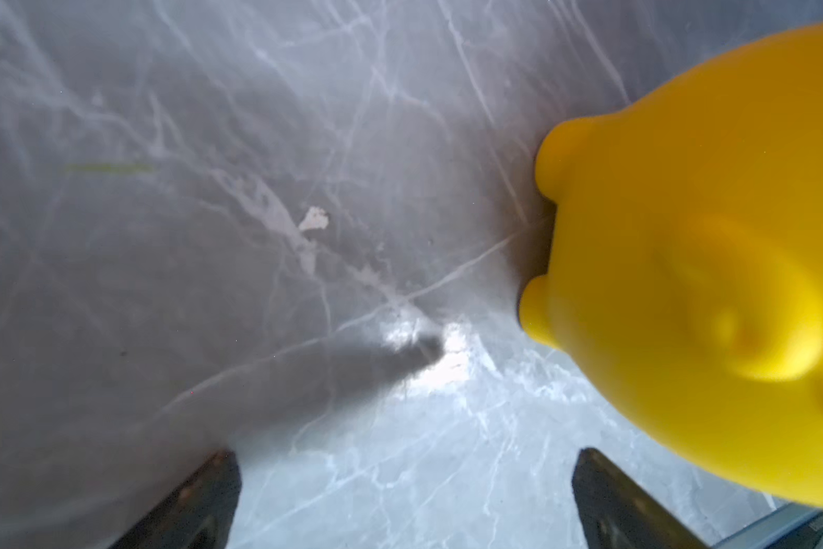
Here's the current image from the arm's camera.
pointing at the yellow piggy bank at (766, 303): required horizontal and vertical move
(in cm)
6.3 centimetres right and 5.6 centimetres up
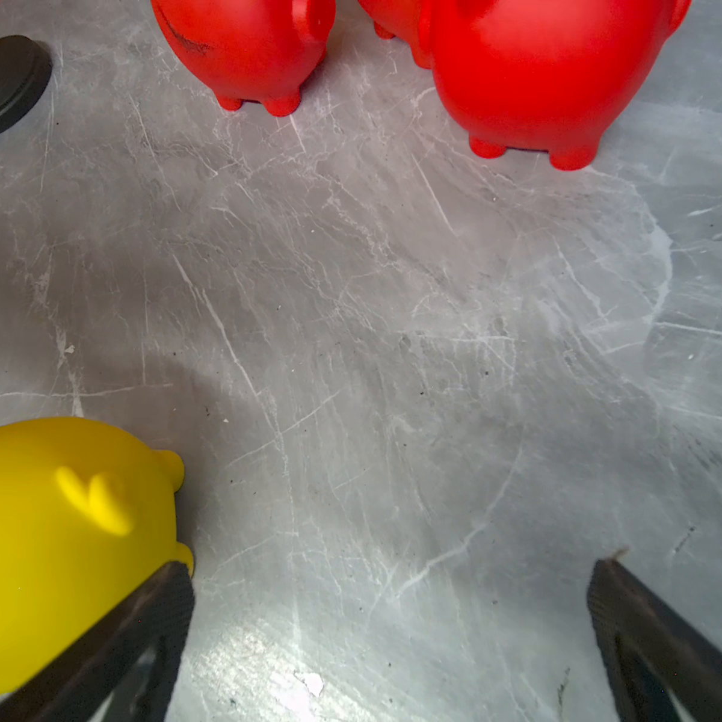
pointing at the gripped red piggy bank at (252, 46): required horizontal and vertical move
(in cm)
8.7 centimetres left and 13.4 centimetres up
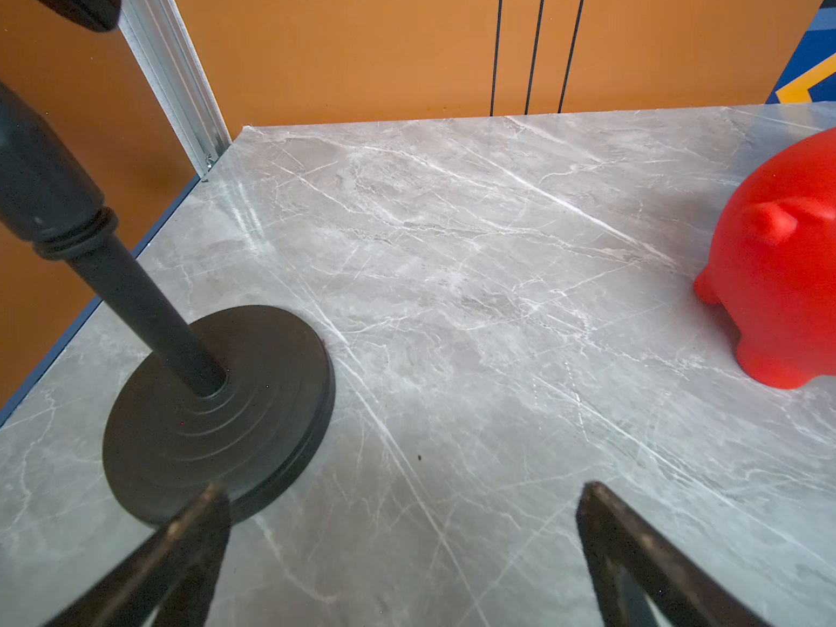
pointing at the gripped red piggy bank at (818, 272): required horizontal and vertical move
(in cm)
15.9 centimetres right and 3.3 centimetres up
